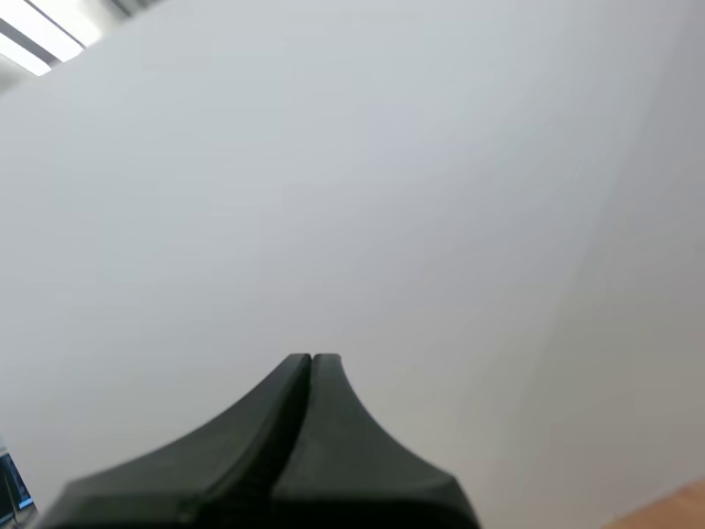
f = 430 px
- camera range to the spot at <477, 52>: 495 mm
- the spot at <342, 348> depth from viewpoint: 492 mm
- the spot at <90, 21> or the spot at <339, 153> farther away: the spot at <90, 21>
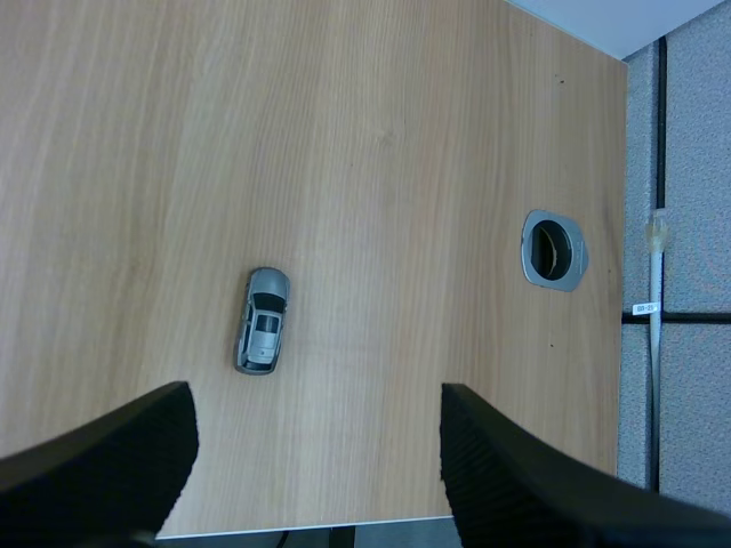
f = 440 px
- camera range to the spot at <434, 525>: 337 mm
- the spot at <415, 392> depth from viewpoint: 339 mm
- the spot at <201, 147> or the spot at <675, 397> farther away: the spot at <675, 397>
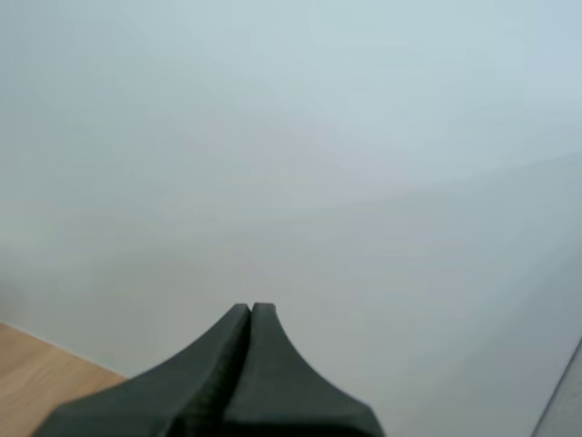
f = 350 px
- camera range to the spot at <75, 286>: 479 mm
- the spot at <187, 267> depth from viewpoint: 476 mm
